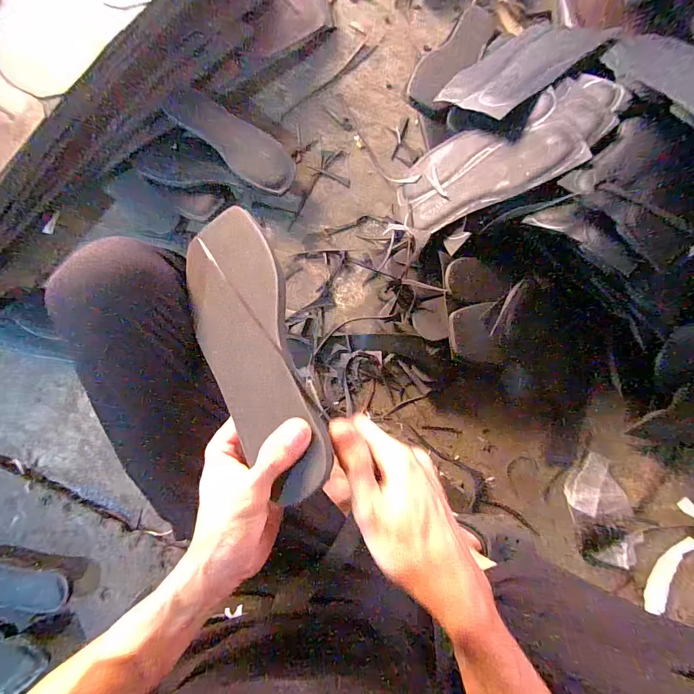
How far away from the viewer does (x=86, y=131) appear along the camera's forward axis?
59.0 cm

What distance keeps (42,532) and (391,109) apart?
3.237 ft

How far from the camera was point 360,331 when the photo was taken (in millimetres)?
641

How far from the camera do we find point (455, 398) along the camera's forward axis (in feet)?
2.06

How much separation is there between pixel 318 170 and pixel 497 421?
57.0cm

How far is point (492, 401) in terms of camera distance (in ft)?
2.07

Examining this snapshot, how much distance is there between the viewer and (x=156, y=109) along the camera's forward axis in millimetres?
613

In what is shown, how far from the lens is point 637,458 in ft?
2.08

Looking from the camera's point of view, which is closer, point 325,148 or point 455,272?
point 455,272

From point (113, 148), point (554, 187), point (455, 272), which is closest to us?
point (554, 187)

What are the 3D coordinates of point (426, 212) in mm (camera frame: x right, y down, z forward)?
(131, -223, 589)

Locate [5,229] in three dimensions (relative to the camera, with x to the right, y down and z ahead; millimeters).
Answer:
(-573, -198, 597)

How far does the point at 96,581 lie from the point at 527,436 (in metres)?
0.79

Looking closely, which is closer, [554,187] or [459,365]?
[554,187]

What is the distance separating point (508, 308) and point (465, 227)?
0.14m

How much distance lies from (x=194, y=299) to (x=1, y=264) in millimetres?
559

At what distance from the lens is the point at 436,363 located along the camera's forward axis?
0.62m

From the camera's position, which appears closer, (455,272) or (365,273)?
(455,272)

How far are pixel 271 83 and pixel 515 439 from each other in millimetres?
796

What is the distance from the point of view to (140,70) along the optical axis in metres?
0.59

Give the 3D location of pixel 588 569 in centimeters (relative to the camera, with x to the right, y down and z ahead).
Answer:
(41.9, 38.5, 61.6)

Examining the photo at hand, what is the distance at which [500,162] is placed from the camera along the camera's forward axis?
1.721 feet

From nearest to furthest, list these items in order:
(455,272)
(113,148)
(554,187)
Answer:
1. (554,187)
2. (455,272)
3. (113,148)
